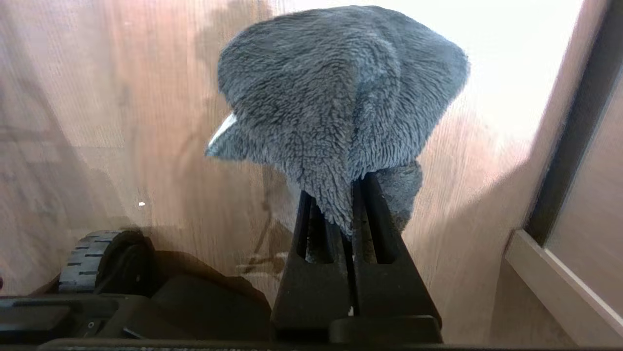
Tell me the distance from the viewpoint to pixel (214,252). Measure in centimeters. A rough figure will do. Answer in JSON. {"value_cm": 57}
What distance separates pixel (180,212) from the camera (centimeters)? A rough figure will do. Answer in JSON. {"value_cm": 54}
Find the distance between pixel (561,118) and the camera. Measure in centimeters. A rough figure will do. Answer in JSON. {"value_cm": 51}
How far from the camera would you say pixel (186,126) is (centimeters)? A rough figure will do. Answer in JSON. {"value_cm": 47}
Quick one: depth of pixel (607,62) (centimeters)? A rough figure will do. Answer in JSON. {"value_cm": 45}
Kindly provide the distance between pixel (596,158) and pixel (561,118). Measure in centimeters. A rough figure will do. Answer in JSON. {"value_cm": 8}
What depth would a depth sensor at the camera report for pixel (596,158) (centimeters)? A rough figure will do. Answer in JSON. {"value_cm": 47}
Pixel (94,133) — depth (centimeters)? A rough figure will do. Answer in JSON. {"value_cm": 48}
